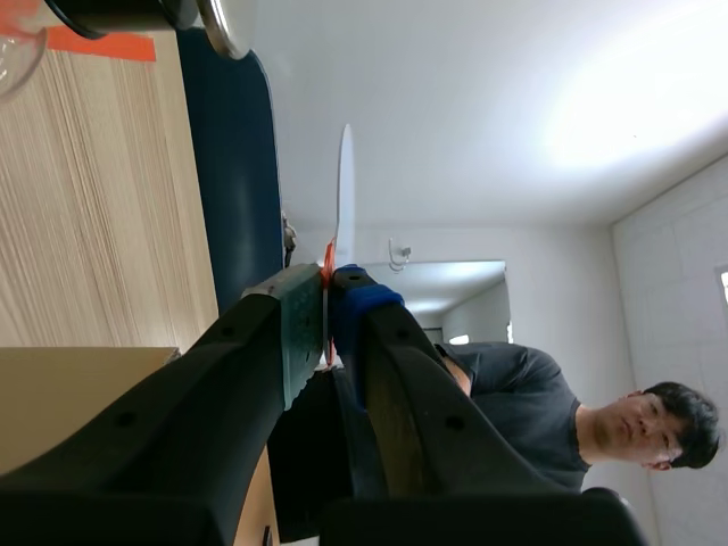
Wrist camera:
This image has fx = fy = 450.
[request] Say the depth of the surface at (486,29). Give it in meters. Reply in plain English.
[reply] The surface at (486,29) sits about 1.20 m away.
[request] Which is nearest the camera out of the surface at (603,72) and the surface at (364,245)? Reply in plain English.
[reply] the surface at (603,72)
[request] Please verify whether the lens is less than 1 m from the surface at (548,225).
[reply] no
